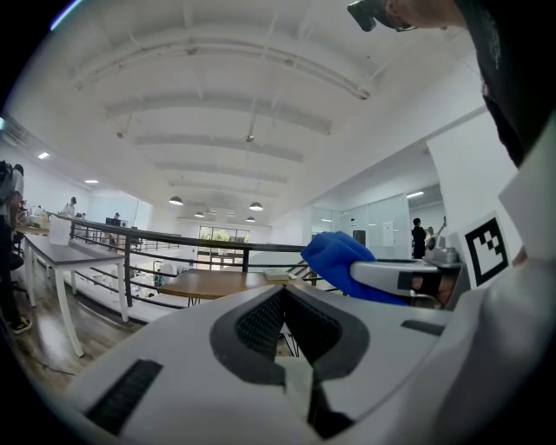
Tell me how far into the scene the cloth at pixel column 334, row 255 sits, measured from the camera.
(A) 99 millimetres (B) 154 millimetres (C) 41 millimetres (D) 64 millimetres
B
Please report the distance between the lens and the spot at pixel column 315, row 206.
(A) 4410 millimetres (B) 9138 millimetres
A
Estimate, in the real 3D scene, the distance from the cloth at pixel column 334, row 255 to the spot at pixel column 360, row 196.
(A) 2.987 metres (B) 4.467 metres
B
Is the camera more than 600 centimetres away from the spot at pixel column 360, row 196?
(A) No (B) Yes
A
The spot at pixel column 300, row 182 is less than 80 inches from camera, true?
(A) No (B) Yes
A
